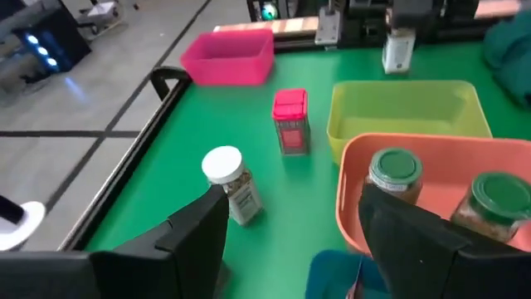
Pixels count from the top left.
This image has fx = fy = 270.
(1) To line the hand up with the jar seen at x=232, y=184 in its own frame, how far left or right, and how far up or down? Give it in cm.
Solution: 5.0 centimeters to the left, 8.3 centimeters down.
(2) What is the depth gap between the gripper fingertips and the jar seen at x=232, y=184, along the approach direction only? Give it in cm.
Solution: 17.6 centimeters.
